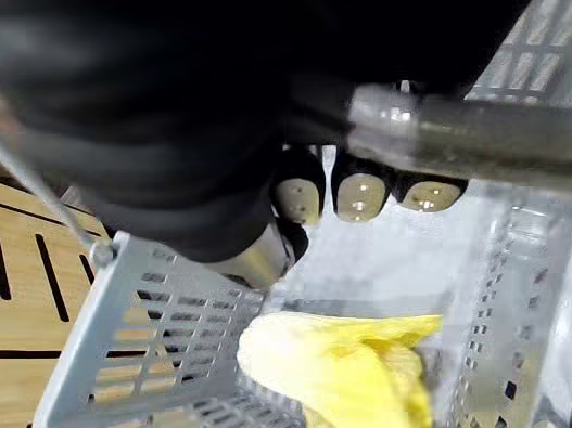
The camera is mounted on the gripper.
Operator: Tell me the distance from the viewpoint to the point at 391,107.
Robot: 6.3 cm
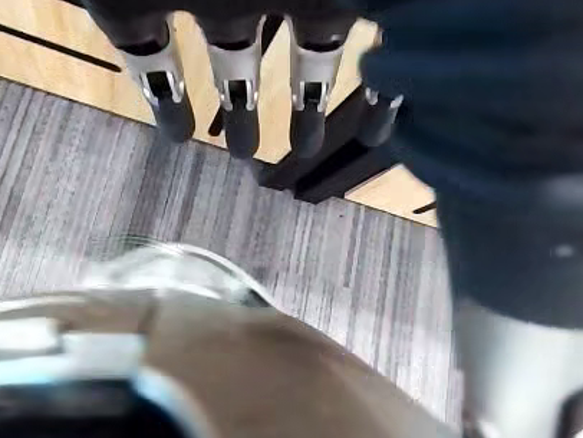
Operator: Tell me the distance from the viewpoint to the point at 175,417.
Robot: 12.2 cm
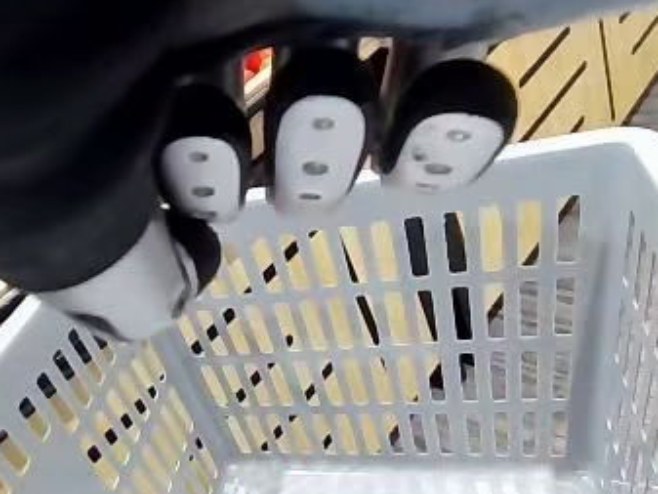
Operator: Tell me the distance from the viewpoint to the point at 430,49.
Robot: 8.9 cm
